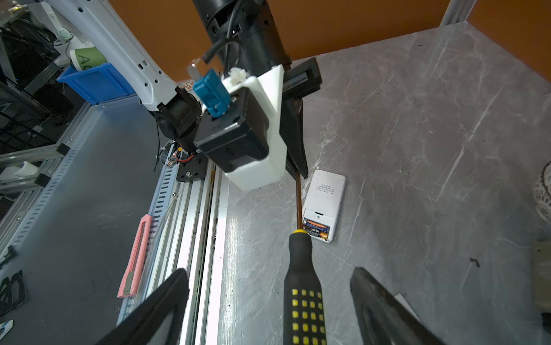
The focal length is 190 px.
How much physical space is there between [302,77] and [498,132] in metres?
0.469

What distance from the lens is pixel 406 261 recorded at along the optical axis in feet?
0.960

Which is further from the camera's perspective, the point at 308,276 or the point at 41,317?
the point at 41,317

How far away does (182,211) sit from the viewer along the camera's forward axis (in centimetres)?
41.8

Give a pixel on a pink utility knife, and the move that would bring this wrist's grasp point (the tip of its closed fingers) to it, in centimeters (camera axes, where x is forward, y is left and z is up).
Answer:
[134, 256], offset (27.4, 25.5, -11.0)

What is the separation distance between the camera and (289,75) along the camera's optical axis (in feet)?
0.505

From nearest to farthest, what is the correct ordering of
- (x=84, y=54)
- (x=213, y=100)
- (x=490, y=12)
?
(x=213, y=100) → (x=490, y=12) → (x=84, y=54)

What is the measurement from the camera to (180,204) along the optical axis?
428mm

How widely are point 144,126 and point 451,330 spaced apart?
781mm

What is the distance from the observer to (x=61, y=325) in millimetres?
341

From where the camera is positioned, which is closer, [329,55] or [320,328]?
[320,328]

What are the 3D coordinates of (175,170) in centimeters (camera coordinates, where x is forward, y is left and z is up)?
(48.0, 23.2, -0.9)

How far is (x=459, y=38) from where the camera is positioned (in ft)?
1.741

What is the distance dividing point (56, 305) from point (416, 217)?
26.24 inches

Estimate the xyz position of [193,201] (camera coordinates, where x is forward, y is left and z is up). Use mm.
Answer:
(426, 166, -72)

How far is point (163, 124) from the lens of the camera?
15.33 inches

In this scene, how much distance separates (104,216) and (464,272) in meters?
0.684

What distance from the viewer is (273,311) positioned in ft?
0.960
